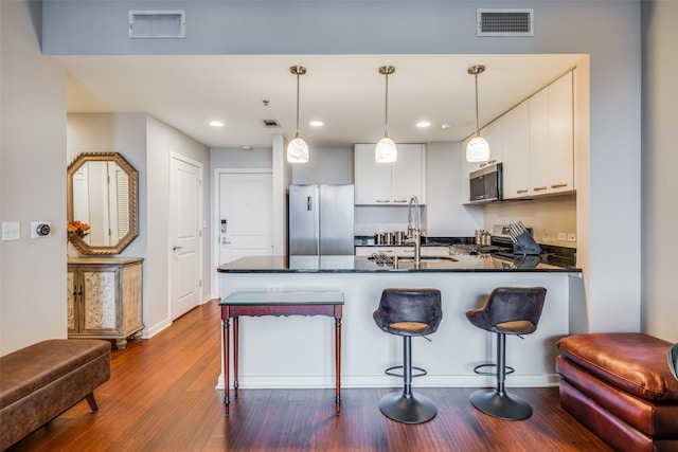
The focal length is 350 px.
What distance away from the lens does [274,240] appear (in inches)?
181

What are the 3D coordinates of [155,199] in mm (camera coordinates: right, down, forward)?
(-1992, -287, 3750)

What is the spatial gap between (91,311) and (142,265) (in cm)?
59

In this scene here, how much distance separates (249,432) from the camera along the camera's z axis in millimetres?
1994

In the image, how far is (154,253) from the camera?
3.72m

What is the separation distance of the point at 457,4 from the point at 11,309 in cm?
352

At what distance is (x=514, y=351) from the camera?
257 cm

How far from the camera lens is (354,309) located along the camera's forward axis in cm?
254

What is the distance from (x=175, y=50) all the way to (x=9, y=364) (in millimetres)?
2096

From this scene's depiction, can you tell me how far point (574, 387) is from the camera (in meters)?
2.11

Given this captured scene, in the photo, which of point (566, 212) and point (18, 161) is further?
point (566, 212)

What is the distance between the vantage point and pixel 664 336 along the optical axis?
2207mm

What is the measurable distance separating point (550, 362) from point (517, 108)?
7.62 ft

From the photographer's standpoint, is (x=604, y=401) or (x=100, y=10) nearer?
(x=604, y=401)

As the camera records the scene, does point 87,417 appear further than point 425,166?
No

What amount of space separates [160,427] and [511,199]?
3686 mm

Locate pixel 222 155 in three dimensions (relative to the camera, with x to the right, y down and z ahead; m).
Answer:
(-1.77, -1.09, 5.29)

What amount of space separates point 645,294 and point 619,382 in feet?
3.10

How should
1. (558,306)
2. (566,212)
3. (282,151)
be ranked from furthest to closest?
(282,151)
(566,212)
(558,306)

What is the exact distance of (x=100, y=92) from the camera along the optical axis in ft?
9.85

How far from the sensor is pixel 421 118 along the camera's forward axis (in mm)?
3785

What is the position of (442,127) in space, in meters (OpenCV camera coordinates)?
(1.25, -1.19, 4.18)

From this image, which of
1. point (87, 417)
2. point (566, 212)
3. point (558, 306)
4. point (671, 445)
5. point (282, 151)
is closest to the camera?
point (671, 445)
